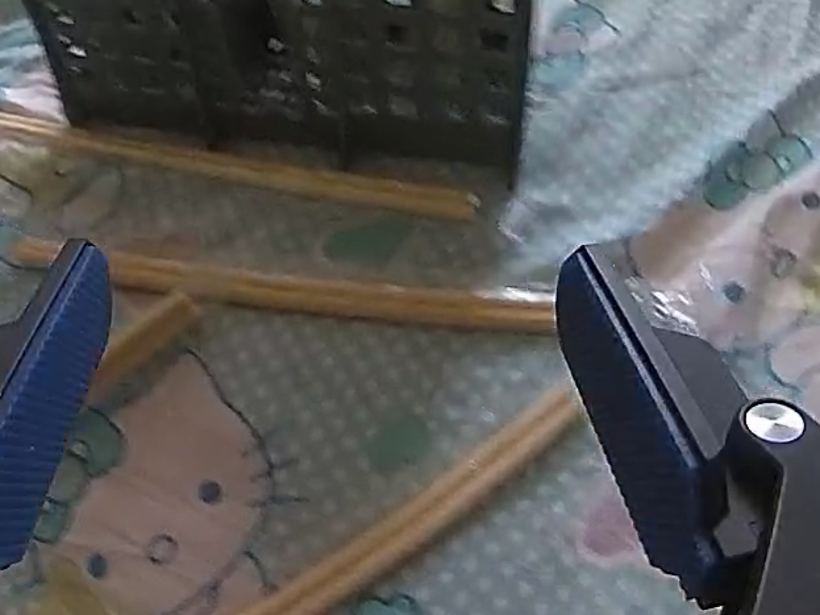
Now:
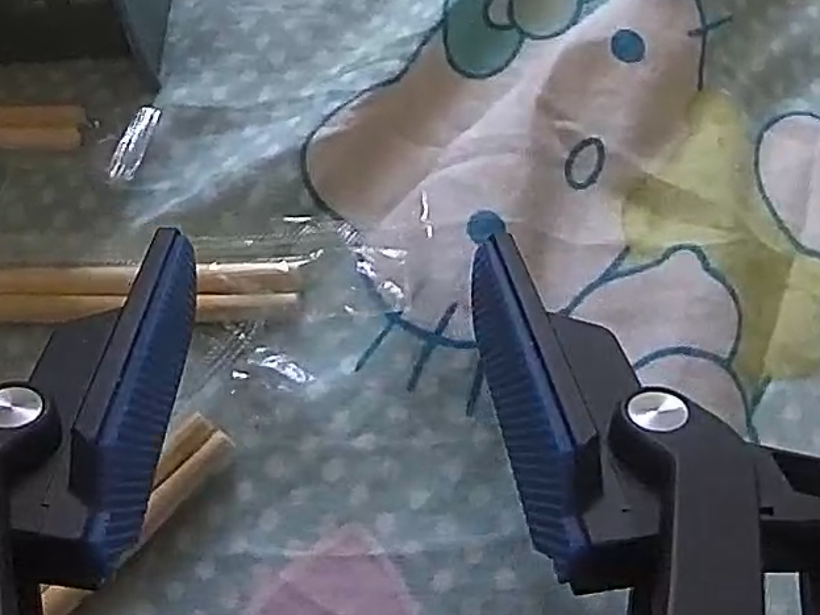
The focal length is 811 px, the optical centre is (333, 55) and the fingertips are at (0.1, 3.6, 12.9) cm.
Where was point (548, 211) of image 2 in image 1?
[763, 287]
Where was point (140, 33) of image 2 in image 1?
[521, 151]
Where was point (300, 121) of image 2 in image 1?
[621, 222]
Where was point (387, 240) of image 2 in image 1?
[678, 293]
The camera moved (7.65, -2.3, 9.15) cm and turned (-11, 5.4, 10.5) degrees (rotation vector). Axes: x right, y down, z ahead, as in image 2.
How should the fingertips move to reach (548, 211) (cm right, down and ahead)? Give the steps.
In image 1: (763, 287)
Lens distortion: too large to triangulate
Depth ≈ 13.6 cm
Right of the camera = (x − centre x) × depth / focal length = (548 − 333) × 13.6 / 811 = 3.6 cm
Down from the camera = (y − centre y) × depth / focal length = (211 − 55) × 13.6 / 811 = 2.6 cm
From the fingertips = (right, down, depth) − fingertips = (3.6, 2.6, 13.6) − (0.1, 3.6, 12.9) = (3.5, -1.0, 0.7) cm
Would the fingertips close on that exact spot? maybe
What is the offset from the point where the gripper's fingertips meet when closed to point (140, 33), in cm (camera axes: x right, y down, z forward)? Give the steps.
In image 1: (521, 151)
Lens distortion: small
Without the rotation = (521, 151) rotated by (11, -5.4, -10.5) degrees = (442, -33)
Disparity in x = 442 − 140 = 302 px
Pixels from centre = 442 − 333 = 109 px
Depth = (focal length × move right − pixels from centre × move ahead) / disparity = (811 × 7.65 − 109 × 9.15) / 302 = (6204.15 − 997.35) / 302 = 5206.8 / 302 = 17.2 cm
Right of the camera = (x − centre x) × depth / focal length = (140 − 333) × 17.2 / 811 = -4.1 cm
Down from the camera = (y − centre y) × depth / focal length = (33 − 55) × 17.2 / 811 = -0.5 cm
From the fingertips = (right, down, depth) − fingertips = (-4.1, -0.5, 17.2) − (0.1, 3.6, 12.9) = (-4.2, -4.1, 4.3) cm
Would the fingertips close on that exact spot? no
